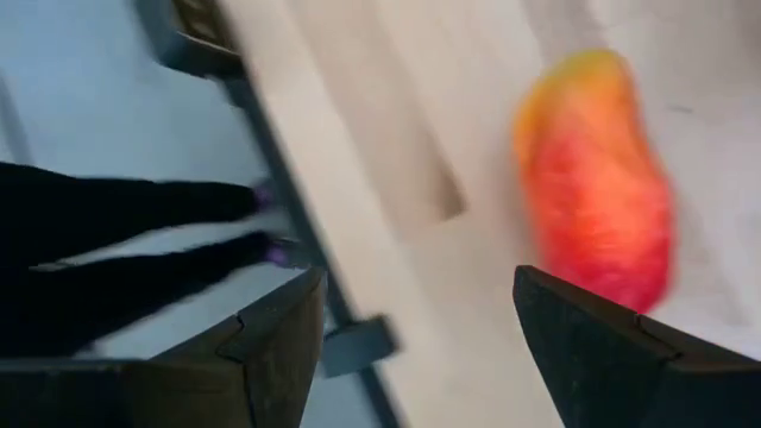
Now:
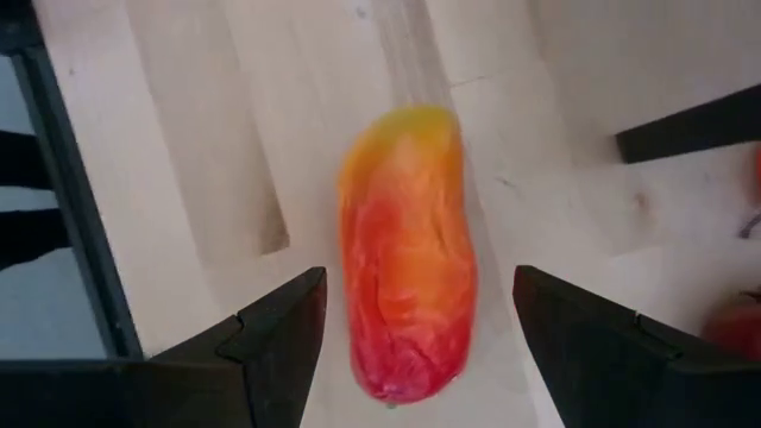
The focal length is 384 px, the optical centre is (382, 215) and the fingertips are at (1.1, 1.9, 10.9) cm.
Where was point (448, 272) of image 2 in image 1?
[640, 197]
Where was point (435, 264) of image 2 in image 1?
[625, 193]
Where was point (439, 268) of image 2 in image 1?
[629, 195]
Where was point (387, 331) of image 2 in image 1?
[585, 263]
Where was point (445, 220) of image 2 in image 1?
[627, 151]
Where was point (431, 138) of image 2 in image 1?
[598, 77]
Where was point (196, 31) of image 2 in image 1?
[361, 44]
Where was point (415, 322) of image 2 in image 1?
[613, 250]
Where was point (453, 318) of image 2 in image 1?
[651, 240]
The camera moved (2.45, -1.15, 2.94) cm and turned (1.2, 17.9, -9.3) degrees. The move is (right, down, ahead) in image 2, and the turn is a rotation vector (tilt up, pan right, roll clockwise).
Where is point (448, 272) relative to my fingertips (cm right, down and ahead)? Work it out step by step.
Match in image 1: (640, 197)
Lens distortion: small
Without the rotation = (640, 197) rotated by (-1.2, -17.9, 9.3) degrees = (492, 234)
Shift in x = 492 - 448 = 44 px
Pixels from centre = 492 - 382 = 110 px
Depth = (focal length * move right - pixels from centre * move ahead) / shift = (384 * 2.45 - 110 * 2.94) / 44 = (940.8 - 323.4) / 44 = 617.4 / 44 = 14.0 cm
Right of the camera = (x - centre x) * depth / focal length = (448 - 382) * 14.0 / 384 = 2.4 cm
Down from the camera = (y - centre y) * depth / focal length = (272 - 215) * 14.0 / 384 = 2.1 cm
Offset = (right, down, depth) - fingertips = (2.4, 2.1, 14.0) - (1.1, 1.9, 10.9) = (1.3, 0.2, 3.1) cm
Between the fingers? no
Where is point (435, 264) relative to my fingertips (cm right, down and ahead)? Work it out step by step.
Match in image 1: (625, 193)
Lens distortion: small
Without the rotation = (625, 193) rotated by (-1.2, -17.9, 9.3) degrees = (481, 229)
Shift in x = 481 - 435 = 46 px
Pixels from centre = 481 - 382 = 99 px
Depth = (focal length * move right - pixels from centre * move ahead) / shift = (384 * 2.45 - 99 * 2.94) / 46 = (940.8 - 291.06) / 46 = 649.74 / 46 = 14.1 cm
Right of the camera = (x - centre x) * depth / focal length = (435 - 382) * 14.1 / 384 = 1.9 cm
Down from the camera = (y - centre y) * depth / focal length = (264 - 215) * 14.1 / 384 = 1.8 cm
Offset = (right, down, depth) - fingertips = (1.9, 1.8, 14.1) - (1.1, 1.9, 10.9) = (0.8, -0.1, 3.2) cm
Between the fingers? no
